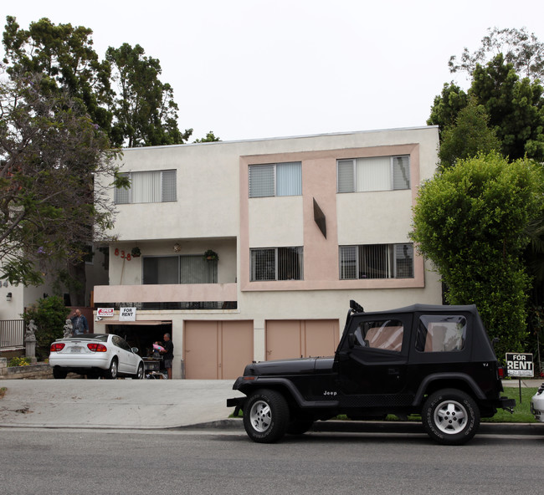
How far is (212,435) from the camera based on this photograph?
1085 cm

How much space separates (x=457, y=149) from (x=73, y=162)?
1253 centimetres

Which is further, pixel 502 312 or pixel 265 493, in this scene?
pixel 502 312

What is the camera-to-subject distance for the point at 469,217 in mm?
17844

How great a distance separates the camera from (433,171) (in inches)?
893

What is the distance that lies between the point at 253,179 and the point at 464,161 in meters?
7.90

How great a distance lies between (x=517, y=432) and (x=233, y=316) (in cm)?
1448

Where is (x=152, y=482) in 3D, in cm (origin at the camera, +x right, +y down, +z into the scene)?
(-127, 250, 715)

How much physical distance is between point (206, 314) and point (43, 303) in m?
6.32

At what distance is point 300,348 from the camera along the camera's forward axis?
23.5 metres

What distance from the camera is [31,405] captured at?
13992 millimetres

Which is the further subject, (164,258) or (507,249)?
(164,258)

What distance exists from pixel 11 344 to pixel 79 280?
22.5 feet

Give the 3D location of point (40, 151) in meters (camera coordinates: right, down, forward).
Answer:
(-5.07, -2.10, 14.73)

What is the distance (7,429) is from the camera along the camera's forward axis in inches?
475

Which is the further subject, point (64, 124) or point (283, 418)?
point (64, 124)

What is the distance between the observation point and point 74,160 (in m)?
14.9

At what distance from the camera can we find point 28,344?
23.4 meters

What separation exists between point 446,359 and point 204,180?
53.7 ft

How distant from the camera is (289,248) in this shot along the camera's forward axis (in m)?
23.6

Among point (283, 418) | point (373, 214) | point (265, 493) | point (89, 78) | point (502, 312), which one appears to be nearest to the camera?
point (265, 493)

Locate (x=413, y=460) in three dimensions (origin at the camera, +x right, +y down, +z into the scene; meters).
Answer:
(1.72, 2.59, 8.19)

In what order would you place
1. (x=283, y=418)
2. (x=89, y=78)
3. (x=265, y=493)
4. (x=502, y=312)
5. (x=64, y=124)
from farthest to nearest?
(x=89, y=78), (x=502, y=312), (x=64, y=124), (x=283, y=418), (x=265, y=493)
